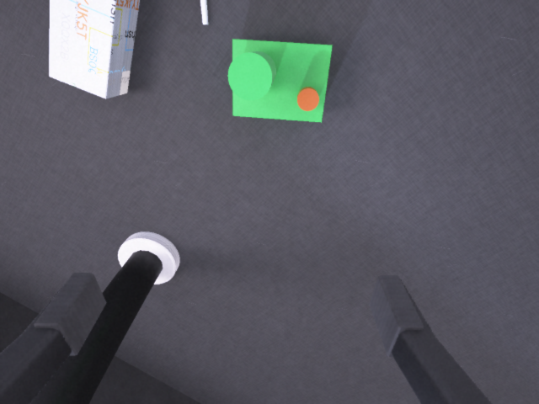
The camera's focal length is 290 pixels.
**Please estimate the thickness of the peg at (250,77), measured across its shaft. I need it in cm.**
Approximately 3 centimeters.

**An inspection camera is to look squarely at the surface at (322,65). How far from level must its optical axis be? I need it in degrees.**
Approximately 90 deg.

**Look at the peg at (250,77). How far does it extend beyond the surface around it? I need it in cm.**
Approximately 6 centimeters.

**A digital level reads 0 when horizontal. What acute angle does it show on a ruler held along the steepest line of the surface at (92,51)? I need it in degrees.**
Approximately 0 deg.

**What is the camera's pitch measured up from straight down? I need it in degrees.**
Approximately 28 deg.

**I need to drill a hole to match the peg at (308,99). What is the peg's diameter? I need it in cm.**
Approximately 2 centimeters.

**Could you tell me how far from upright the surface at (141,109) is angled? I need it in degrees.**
Approximately 90 deg.

